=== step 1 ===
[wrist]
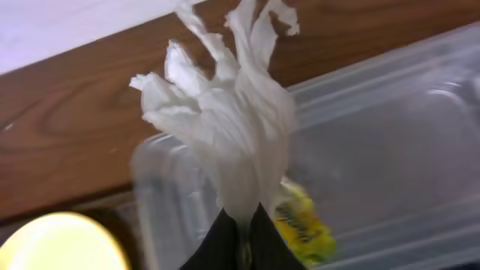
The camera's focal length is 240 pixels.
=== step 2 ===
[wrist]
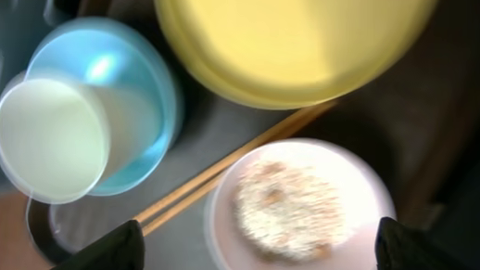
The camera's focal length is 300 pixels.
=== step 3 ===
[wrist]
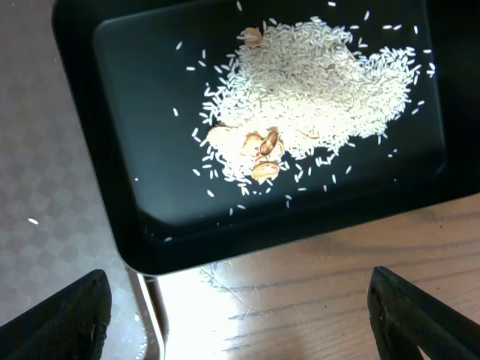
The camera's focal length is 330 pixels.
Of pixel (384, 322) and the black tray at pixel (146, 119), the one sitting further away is the black tray at pixel (146, 119).
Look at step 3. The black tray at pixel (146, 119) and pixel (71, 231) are 101 mm apart.
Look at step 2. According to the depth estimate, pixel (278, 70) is 228 mm from the camera.
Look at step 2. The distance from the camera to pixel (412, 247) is 72 mm.
